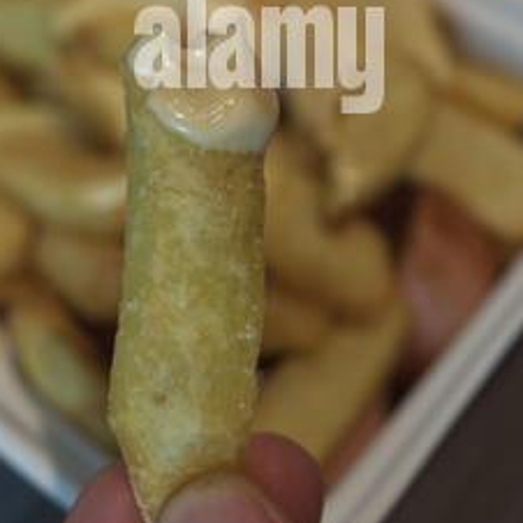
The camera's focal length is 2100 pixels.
Tell me which of the held french fry at [188, 283] and pixel [371, 369] sits nearer to the lens. Format: JSON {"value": "held french fry at [188, 283]"}
How far from the camera would you say pixel [45, 447] is? (in mm) Format: JSON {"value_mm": 396}
Can you tell if pixel [21, 350] is more than 300 mm away from the camera? Format: JSON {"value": true}
Can you estimate how far pixel [21, 350] is from the held french fry at [188, 283]? (in mm) Format: JSON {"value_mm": 142}
Please report the distance between the lens and pixel [183, 306]. (in mm) Format: JSON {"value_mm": 279}
Pixel [45, 447] to pixel [371, 369], how far? (in mm) Format: JSON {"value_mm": 66}
